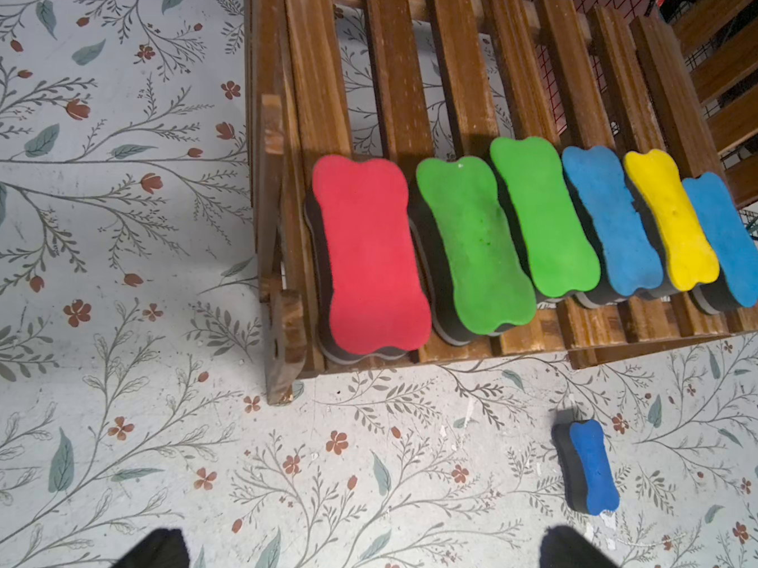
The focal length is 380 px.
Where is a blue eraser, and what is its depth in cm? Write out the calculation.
Location: (745, 282)
Opposite edges: (721, 179), (738, 306)
Span in the image = sqrt((738 - 721)**2 + (306 - 179)**2) = 128 px
True span ~ 6.8 cm
Depth = focal length * true span / span in the image = 380 * 6.8 / 128 = 20.2 cm
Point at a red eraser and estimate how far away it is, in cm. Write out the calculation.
Location: (378, 312)
Opposite edges: (350, 160), (385, 354)
Span in the image = sqrt((385 - 350)**2 + (354 - 160)**2) = 197 px
True span ~ 6.7 cm
Depth = focal length * true span / span in the image = 380 * 6.7 / 197 = 12.9 cm
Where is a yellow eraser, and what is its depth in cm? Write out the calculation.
Location: (692, 266)
Opposite edges: (646, 153), (699, 283)
Span in the image = sqrt((699 - 646)**2 + (283 - 153)**2) = 140 px
True span ~ 6.5 cm
Depth = focal length * true span / span in the image = 380 * 6.5 / 140 = 17.6 cm
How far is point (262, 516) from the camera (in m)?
0.257
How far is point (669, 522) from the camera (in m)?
0.349
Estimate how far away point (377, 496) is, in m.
0.281
